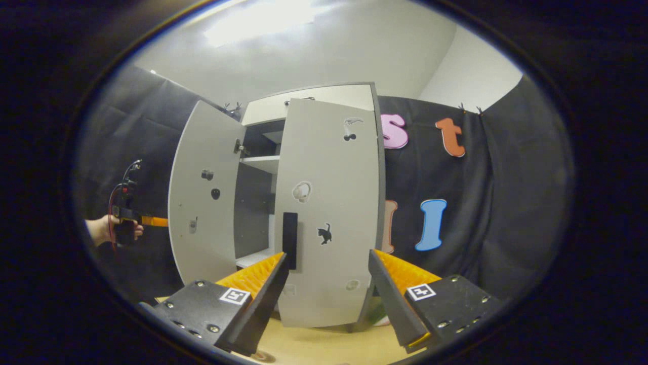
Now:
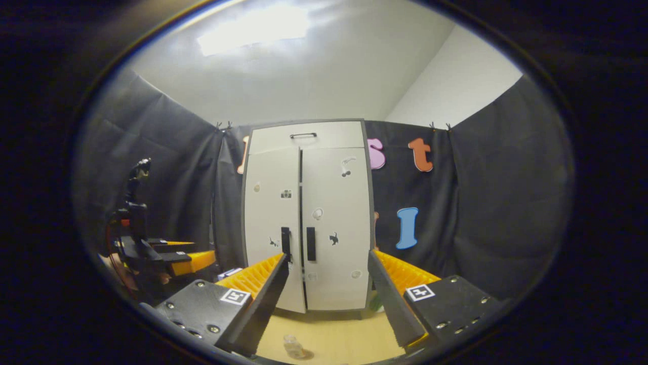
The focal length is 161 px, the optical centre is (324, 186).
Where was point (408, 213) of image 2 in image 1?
[434, 206]
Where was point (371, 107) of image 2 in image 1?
[396, 92]
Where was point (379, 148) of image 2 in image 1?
[401, 125]
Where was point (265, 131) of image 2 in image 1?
[261, 101]
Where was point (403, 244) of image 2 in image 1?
[425, 245]
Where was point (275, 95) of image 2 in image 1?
[294, 79]
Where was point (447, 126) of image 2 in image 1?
[478, 110]
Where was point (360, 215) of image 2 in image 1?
[368, 200]
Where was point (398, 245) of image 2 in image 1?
[418, 246]
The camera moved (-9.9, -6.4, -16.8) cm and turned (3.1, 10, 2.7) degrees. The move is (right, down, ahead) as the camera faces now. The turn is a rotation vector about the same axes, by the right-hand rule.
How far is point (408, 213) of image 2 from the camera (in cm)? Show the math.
Same point in image 1: (434, 206)
Lens distortion: too large to triangulate
Depth by eye ≈ 92.3 cm
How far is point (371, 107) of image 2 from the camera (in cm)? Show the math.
Same point in image 1: (396, 92)
Lens distortion: too large to triangulate
Depth by eye ≈ 227.1 cm
